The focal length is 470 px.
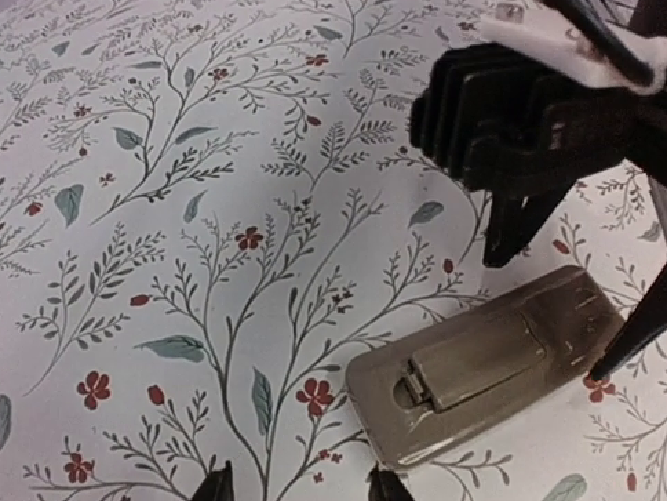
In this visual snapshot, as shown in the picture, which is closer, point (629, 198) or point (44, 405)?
point (44, 405)

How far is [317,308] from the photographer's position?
8.28 inches

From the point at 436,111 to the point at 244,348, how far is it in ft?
0.450

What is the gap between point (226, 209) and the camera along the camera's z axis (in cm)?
24.4

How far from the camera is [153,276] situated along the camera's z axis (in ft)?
0.710

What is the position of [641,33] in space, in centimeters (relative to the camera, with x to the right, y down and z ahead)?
(10.4, -7.2, 12.4)

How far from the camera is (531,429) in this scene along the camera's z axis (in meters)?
0.178

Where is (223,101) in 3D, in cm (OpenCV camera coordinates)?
(-7.4, -10.2, 30.5)

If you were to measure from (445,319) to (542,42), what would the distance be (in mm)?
128

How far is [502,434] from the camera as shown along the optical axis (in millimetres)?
177

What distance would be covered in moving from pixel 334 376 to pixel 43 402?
0.130 m

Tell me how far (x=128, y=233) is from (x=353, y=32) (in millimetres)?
261

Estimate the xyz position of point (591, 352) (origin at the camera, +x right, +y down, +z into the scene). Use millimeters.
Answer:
(112, 43, 179)

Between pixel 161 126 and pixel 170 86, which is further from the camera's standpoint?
pixel 170 86

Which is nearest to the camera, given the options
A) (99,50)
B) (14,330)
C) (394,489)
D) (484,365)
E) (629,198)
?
(394,489)

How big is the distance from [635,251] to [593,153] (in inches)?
7.59

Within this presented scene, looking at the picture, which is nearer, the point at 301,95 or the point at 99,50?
the point at 301,95

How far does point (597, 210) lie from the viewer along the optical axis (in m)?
0.258

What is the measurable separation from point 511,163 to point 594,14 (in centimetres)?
3.4

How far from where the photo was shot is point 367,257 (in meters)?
0.229

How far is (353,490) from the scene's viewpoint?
16.2cm

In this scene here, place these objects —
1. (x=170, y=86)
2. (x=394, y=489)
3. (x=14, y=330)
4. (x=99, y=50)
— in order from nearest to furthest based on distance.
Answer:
(x=394, y=489) → (x=14, y=330) → (x=170, y=86) → (x=99, y=50)

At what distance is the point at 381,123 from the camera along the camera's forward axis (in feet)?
0.968
